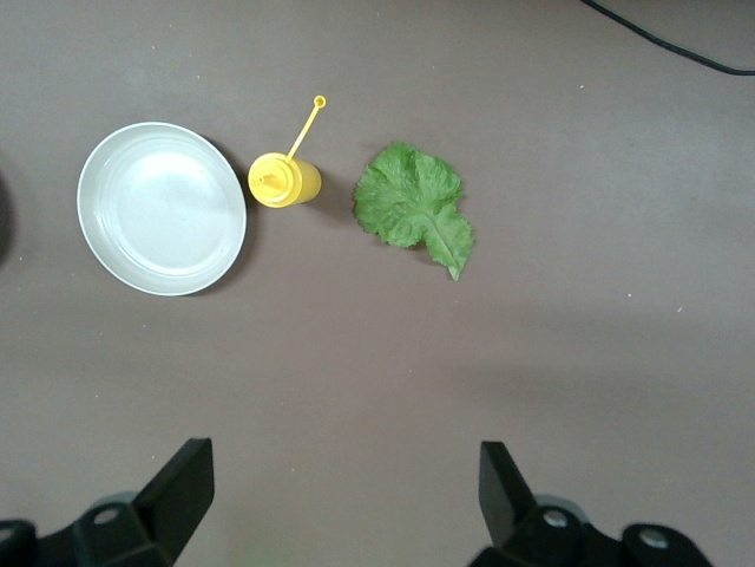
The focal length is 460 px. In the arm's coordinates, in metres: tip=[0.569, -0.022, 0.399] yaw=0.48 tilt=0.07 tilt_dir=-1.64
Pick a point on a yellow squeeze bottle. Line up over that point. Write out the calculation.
Yellow squeeze bottle: pixel (281, 180)
Going straight down, the gripper lands at: (380, 276)
Error right in the picture ≈ -0.079 m
Error up in the picture ≈ 0.109 m
Picture right, in the arm's axes = (cos(yaw), sin(yaw)) = (cos(0.48), sin(0.48)) = (0.887, 0.462)
Picture up, in the arm's axes = (-sin(yaw), cos(yaw)) = (-0.462, 0.887)
Move = error right × picture right + error up × picture up = -0.079 × (0.887, 0.462) + 0.109 × (-0.462, 0.887) = (-0.120, 0.060) m
Target = tip + move = (0.569, -0.022) + (-0.120, 0.060) = (0.449, 0.038) m
Distance to move = √((-0.120)² + 0.060²) = 0.134 m
Lined up before the move (within 0.02 m)? 0.134 ≥ 0.02, so no
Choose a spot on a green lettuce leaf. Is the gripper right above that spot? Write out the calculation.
Green lettuce leaf: pixel (407, 194)
Going straight down, the gripper lands at: (380, 276)
Error right in the picture ≈ 0.032 m
Error up in the picture ≈ 0.097 m
Picture right, in the arm's axes = (cos(yaw), sin(yaw)) = (cos(0.48), sin(0.48)) = (0.887, 0.462)
Picture up, in the arm's axes = (-sin(yaw), cos(yaw)) = (-0.462, 0.887)
Move = error right × picture right + error up × picture up = 0.032 × (0.887, 0.462) + 0.097 × (-0.462, 0.887) = (-0.016, 0.101) m
Target = tip + move = (0.569, -0.022) + (-0.016, 0.101) = (0.553, 0.079) m
Distance to move = √((-0.016)² + 0.101²) = 0.102 m
Lined up (within 0.02 m)? 0.102 ≥ 0.02, so no
